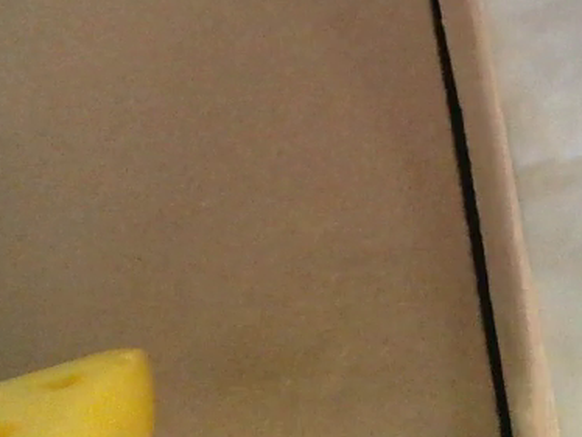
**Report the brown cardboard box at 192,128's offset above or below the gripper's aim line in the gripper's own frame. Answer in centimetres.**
up 2.1

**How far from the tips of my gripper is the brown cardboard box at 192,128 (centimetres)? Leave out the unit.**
6.5

